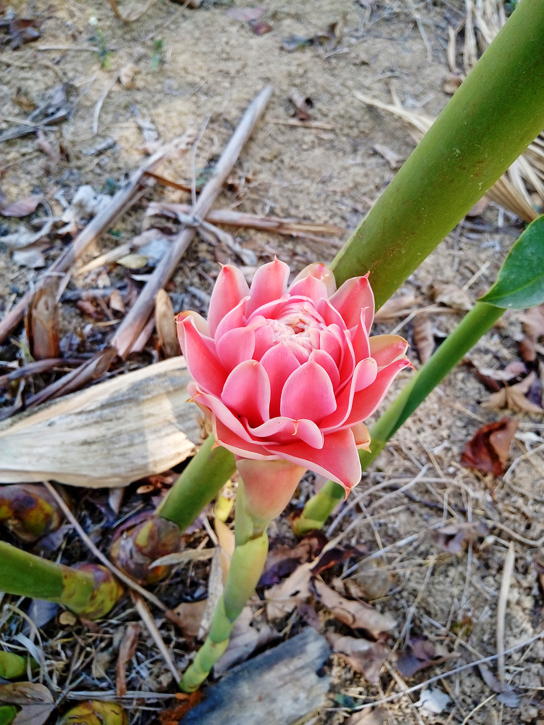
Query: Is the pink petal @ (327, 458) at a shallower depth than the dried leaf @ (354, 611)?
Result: Yes.
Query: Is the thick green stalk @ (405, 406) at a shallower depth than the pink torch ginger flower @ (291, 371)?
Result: No.
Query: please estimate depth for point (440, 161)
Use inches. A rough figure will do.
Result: 11 inches.
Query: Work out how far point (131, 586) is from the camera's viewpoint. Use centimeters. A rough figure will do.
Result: 45 centimeters.
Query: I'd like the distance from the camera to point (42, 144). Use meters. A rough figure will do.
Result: 0.69 meters.
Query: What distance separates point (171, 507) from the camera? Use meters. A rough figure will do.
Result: 0.42 meters.
